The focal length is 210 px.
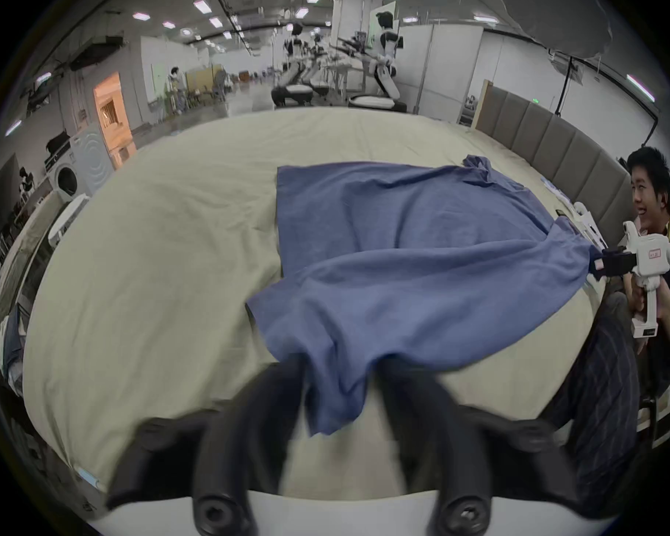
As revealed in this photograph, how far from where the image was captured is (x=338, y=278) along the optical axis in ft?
0.627

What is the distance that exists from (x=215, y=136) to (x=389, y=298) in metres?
0.701

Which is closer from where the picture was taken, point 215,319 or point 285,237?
point 215,319

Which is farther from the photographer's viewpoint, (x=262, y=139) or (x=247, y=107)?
(x=247, y=107)

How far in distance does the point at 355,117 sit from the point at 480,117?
0.987 meters

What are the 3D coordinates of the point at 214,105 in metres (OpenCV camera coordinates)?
(-3.270, -4.303, 3.845)

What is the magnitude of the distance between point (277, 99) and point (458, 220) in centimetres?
389.4

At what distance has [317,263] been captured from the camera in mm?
201

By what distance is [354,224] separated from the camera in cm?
25.3

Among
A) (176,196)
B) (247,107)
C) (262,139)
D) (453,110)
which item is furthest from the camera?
(247,107)

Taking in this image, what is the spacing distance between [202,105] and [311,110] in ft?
21.837

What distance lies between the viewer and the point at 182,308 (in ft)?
0.540

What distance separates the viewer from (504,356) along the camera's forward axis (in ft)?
0.502

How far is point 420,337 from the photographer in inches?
5.98

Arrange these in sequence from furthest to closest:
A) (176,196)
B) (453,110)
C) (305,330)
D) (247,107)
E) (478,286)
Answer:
(247,107) → (453,110) → (176,196) → (478,286) → (305,330)

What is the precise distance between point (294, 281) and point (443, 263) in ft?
0.495

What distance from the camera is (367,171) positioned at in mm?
330

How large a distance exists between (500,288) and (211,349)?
29.3cm

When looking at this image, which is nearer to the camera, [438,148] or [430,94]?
[438,148]

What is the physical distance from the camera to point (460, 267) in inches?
7.91

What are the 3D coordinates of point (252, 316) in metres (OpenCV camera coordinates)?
(-0.073, 0.042, 0.171)

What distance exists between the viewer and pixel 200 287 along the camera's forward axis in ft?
0.592

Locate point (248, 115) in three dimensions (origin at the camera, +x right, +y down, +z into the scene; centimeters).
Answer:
(-36.1, -62.6, 66.7)
